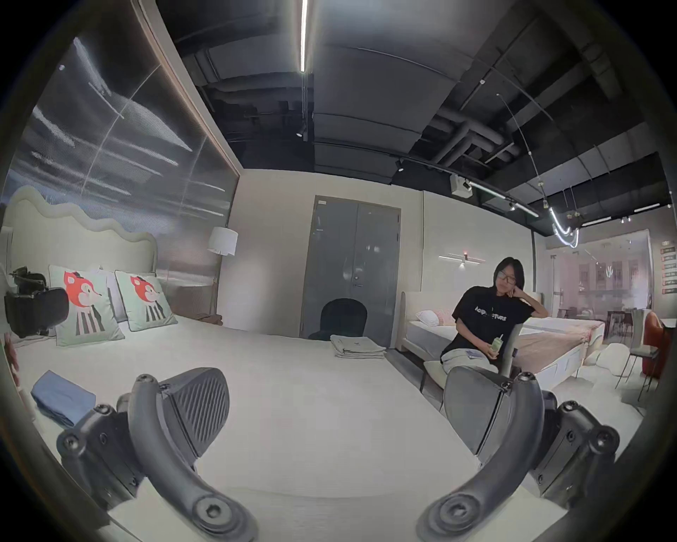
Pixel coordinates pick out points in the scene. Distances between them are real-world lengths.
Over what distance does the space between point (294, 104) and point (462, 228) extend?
3814 mm

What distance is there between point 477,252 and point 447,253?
0.750 m

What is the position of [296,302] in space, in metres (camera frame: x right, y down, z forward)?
(-0.637, 0.449, 2.936)

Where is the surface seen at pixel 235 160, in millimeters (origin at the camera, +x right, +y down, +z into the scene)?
(-1657, -1802, 2619)

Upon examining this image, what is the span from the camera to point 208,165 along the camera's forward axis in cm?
202.4

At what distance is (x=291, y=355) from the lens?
101.0 centimetres

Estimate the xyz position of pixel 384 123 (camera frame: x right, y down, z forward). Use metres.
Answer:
(0.541, -1.738, 1.882)

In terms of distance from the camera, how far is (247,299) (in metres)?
2.847

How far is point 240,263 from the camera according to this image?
2.886 m

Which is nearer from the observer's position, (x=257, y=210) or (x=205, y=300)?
(x=205, y=300)

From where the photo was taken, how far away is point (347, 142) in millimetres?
2338

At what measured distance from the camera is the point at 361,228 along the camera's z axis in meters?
3.155

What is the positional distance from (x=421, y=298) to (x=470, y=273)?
1288 millimetres

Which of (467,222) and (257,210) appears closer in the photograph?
(257,210)

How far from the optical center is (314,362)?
93.9cm

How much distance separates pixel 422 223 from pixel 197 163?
3535 millimetres

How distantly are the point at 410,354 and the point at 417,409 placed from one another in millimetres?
2285

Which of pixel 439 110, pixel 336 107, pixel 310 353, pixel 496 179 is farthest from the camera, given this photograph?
pixel 496 179

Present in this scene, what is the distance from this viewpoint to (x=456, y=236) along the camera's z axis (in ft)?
10.847

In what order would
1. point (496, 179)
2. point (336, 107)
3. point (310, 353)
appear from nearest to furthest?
point (310, 353) → point (336, 107) → point (496, 179)

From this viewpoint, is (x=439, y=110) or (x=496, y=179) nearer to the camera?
(x=439, y=110)

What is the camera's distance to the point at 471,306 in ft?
3.783

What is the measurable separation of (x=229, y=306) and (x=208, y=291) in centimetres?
44.2
